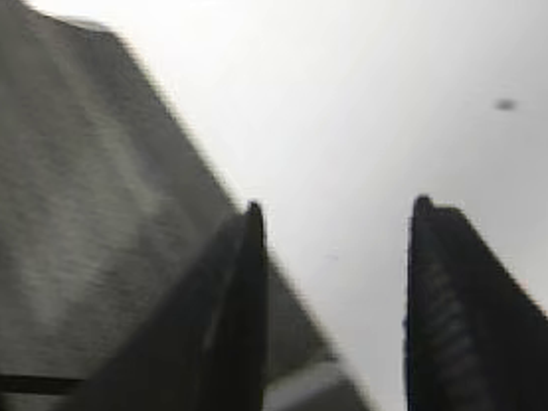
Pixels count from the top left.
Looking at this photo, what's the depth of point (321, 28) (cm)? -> 30.5 cm.
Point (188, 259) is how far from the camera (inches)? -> 55.1 in.
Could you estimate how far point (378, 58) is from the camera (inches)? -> 11.4 in.
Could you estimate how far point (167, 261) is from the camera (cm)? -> 142.4 cm.
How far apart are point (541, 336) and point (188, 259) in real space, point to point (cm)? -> 131.9 cm.
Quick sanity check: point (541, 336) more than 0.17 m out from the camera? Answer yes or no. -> No.
